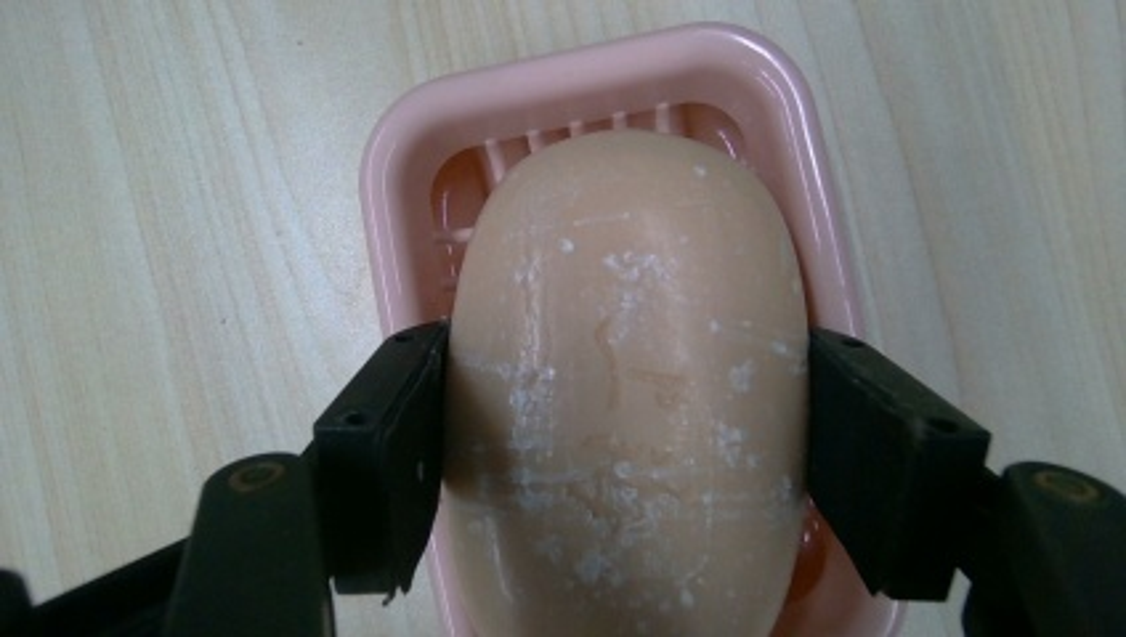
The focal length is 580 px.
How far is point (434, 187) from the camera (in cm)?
11.0
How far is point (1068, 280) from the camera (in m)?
0.130
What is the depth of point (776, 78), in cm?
10.3
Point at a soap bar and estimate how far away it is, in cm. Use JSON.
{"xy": [628, 383], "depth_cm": 7.2}
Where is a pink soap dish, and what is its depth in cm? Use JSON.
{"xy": [694, 80], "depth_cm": 10.6}
